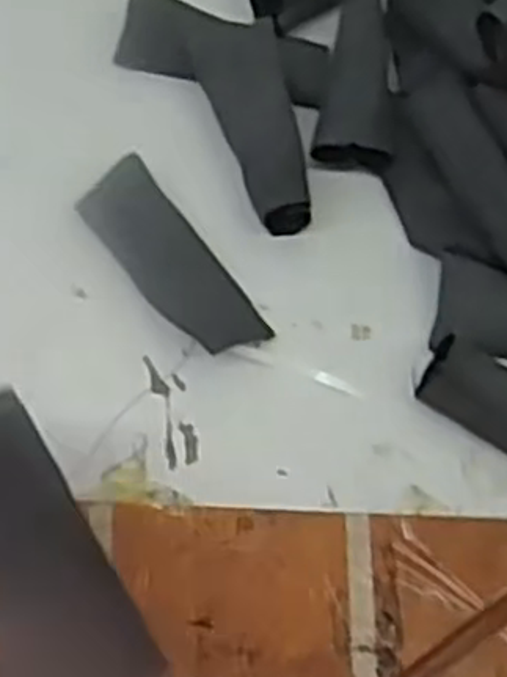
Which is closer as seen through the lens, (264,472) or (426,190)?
(264,472)

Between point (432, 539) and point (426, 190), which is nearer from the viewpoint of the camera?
point (432, 539)

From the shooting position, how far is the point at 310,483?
0.427 metres

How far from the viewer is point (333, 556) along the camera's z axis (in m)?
0.400

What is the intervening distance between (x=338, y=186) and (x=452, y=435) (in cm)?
12.7

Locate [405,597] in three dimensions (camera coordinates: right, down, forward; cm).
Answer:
(5.8, 9.9, 39.7)

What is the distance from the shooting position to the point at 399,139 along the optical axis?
0.486 metres

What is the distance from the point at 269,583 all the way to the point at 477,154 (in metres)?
0.212

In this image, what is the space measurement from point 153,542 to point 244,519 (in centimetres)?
3.7

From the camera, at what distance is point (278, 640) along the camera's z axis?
1.260ft

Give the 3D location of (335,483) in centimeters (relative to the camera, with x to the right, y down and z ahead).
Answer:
(3.3, 6.0, 42.8)

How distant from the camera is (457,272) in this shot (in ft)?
1.507

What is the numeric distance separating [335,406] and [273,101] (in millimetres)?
145

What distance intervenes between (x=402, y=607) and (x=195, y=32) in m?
0.283

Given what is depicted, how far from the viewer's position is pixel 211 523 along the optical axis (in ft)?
1.309

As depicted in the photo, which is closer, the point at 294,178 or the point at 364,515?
the point at 364,515

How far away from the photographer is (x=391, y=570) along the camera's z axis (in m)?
0.401

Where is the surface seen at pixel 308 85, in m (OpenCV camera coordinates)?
(0.025, -0.118, 0.486)

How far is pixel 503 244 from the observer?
46.0 cm

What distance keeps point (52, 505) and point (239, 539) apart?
11.8 cm

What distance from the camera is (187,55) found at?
1.637ft
